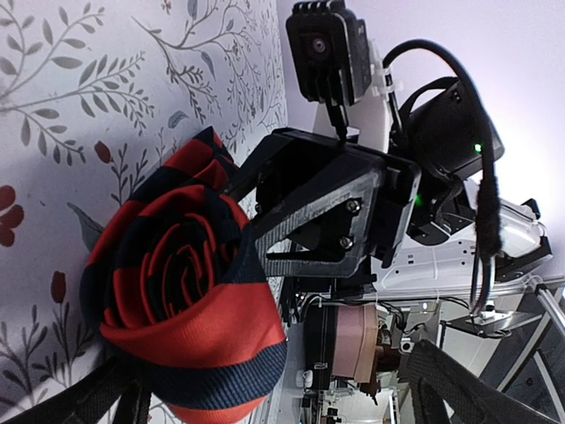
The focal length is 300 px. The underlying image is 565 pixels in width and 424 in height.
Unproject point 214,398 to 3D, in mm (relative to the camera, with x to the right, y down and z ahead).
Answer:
(-17, 50, 67)

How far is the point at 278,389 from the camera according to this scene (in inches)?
15.19

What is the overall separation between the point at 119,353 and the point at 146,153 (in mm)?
84

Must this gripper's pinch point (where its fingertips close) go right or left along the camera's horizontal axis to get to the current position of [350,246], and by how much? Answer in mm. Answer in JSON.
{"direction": "right", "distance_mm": 35}

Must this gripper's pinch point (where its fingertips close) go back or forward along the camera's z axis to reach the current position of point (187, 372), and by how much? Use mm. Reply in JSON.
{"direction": "back", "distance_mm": 25}

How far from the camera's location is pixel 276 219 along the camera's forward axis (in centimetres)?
12.1

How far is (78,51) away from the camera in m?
0.076

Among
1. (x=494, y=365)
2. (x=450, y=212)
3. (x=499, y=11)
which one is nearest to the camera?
(x=450, y=212)

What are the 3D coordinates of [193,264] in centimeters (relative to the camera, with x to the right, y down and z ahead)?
(-2.6, 1.7, 8.8)

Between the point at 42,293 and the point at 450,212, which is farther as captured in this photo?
the point at 450,212

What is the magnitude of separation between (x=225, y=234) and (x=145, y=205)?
1.62 inches

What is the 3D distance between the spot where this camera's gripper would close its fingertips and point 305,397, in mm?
830

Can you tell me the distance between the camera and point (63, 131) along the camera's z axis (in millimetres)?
75

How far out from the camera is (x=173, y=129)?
5.72 inches

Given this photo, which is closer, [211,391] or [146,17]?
[211,391]

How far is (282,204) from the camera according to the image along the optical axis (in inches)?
4.95

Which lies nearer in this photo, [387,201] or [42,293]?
[42,293]

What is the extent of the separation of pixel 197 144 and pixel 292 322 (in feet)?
1.469

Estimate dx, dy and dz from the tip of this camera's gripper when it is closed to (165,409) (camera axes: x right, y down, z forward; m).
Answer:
(-0.057, 0.047, 0.024)

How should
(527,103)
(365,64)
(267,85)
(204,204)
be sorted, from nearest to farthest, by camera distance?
(204,204)
(365,64)
(267,85)
(527,103)

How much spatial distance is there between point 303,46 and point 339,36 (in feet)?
0.071

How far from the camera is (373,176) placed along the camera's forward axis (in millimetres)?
137

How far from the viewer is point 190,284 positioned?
8.5cm

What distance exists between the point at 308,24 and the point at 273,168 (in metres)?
0.077

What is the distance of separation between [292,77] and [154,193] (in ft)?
1.701

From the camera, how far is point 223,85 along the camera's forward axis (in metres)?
0.218

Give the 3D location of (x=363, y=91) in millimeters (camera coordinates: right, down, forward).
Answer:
(42, -59, 140)
